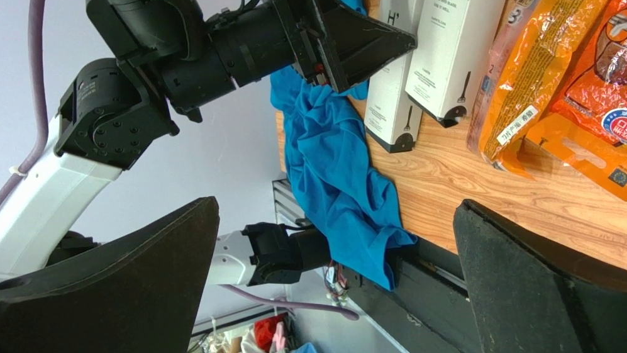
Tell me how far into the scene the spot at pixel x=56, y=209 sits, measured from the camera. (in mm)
363 millimeters

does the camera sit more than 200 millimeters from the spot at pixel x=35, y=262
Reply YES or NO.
YES

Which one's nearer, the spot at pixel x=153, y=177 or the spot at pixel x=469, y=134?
The spot at pixel x=469, y=134

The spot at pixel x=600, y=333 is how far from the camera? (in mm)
63 millimeters

